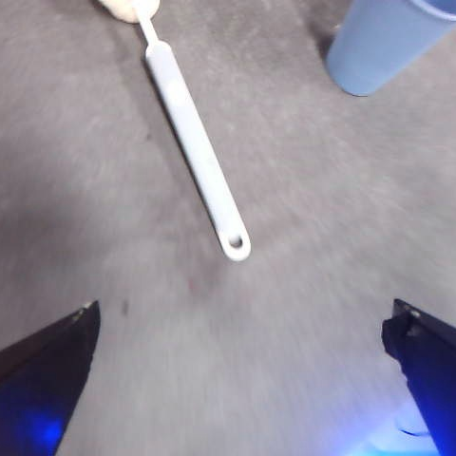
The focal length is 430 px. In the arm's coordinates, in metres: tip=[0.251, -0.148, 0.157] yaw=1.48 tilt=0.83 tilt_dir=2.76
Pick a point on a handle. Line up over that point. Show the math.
Handle: pixel (231, 230)
Where the gripper would land: (175, 368)
Gap right in the picture ≈ 0.030 m
Gap up in the picture ≈ 0.089 m
Picture right, in the arm's axes = (cos(yaw), sin(yaw)) = (cos(1.48), sin(1.48)) = (0.091, 0.996)
Picture up, in the arm's axes = (-sin(yaw), cos(yaw)) = (-0.996, 0.091)
Move = gap right × picture right + gap up × picture up = 0.030 × (0.091, 0.996) + 0.089 × (-0.996, 0.091) = (-0.086, 0.038) m
Goal = tip + move = (0.251, -0.148) + (-0.086, 0.038) = (0.165, -0.110) m
Length of the move = √((-0.086)² + 0.038²) = 0.094 m
Lined up before the move (within 0.02 m)? 0.094 ≥ 0.02, so no
